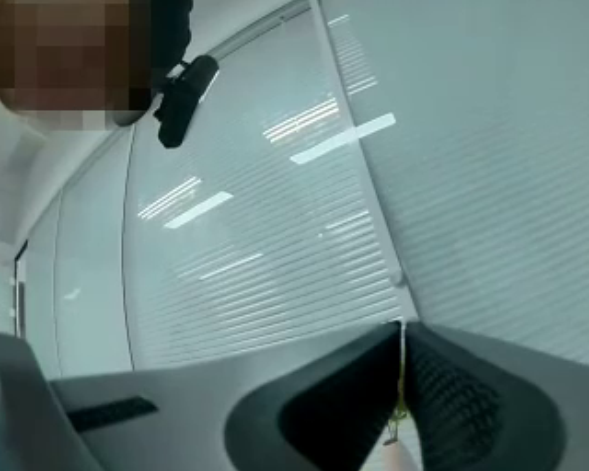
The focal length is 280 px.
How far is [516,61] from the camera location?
475 mm

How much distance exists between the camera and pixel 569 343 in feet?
1.229

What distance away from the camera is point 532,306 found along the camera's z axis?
1.404 ft

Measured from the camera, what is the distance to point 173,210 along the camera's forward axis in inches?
41.79

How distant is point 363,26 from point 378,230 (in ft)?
2.322

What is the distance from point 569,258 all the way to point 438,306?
1.003 ft

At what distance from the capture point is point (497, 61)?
50.5 cm

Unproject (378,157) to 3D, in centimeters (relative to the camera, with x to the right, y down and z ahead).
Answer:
(20.4, -19.7, 66.3)

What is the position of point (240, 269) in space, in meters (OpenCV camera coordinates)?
(-0.154, 0.096, 0.842)

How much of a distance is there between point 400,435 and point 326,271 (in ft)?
1.304

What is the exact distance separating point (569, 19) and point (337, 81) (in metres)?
0.764

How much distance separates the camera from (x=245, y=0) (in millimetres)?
1153

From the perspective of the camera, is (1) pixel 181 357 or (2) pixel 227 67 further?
(2) pixel 227 67

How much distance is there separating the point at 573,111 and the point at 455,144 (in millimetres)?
325

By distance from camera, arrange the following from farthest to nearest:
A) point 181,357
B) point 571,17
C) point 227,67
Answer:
point 227,67
point 181,357
point 571,17

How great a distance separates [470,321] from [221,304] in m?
0.669

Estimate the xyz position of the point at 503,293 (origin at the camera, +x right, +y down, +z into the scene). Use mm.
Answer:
(413, 140, 466)

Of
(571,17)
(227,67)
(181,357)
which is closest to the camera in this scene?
(571,17)

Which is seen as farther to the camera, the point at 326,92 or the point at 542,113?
the point at 326,92

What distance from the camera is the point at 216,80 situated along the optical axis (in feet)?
3.668

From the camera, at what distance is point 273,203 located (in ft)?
2.676

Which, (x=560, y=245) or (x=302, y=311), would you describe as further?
(x=302, y=311)

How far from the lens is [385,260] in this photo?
60.7cm
